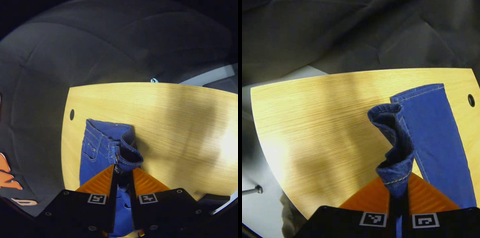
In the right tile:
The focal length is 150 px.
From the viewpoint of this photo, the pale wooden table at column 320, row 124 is 22.1 cm away.
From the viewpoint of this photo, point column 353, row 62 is 99.9 cm away.
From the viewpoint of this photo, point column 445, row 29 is 49.4 cm away.
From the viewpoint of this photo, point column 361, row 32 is 67.6 cm away.
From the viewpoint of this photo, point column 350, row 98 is 24.8 cm away.
